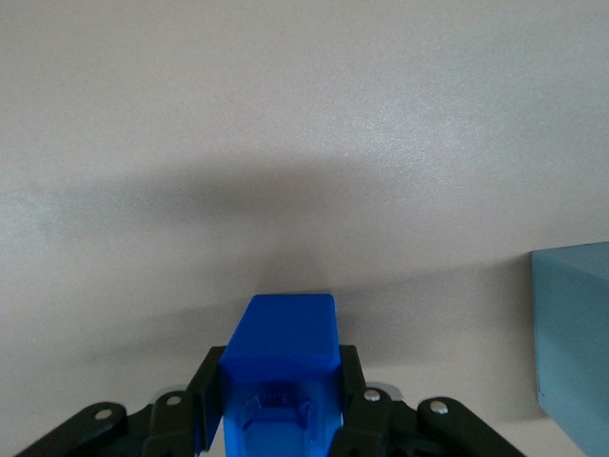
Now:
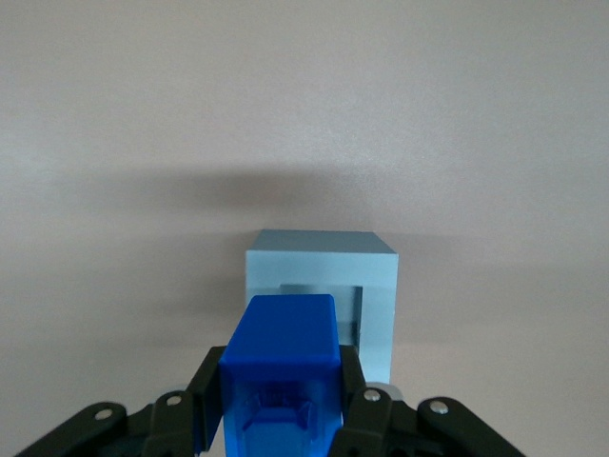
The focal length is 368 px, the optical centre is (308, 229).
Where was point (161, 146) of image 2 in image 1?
[364, 158]
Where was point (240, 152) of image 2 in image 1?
[485, 148]
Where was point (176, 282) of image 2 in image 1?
[403, 353]
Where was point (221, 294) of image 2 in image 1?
[470, 361]
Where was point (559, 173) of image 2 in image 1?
out of view
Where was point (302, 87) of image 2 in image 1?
[576, 28]
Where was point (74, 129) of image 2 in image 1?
[233, 154]
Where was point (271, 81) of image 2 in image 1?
[526, 28]
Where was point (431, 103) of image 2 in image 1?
out of view
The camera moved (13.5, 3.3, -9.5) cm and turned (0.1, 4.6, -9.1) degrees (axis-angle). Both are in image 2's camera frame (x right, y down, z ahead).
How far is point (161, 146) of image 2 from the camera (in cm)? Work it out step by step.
Same point in image 1: (364, 158)
Lens distortion: small
With the camera's turn undone = (364, 158) rotated by (-0.1, -4.6, 9.1) degrees = (345, 167)
Parallax in x = 345 − 161 = 184 px
Pixels from centre = 345 − 308 = 37 px
Depth = (focal length × move right − pixels from centre × move ahead) / parallax = (368 × 13.5 − 37 × (-9.5)) / 184 = (4968 − (-351.5)) / 184 = 5319.5 / 184 = 28.9 cm
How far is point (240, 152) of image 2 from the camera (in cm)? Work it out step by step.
Same point in image 1: (485, 148)
Lens distortion: small
With the camera's turn undone = (485, 148) rotated by (-0.1, -4.6, 9.1) degrees = (460, 177)
Parallax in x = 460 − 240 = 220 px
Pixels from centre = 460 − 308 = 152 px
Depth = (focal length × move right − pixels from centre × move ahead) / parallax = (368 × 13.5 − 152 × (-9.5)) / 220 = (4968 − (-1444)) / 220 = 6412 / 220 = 29.1 cm
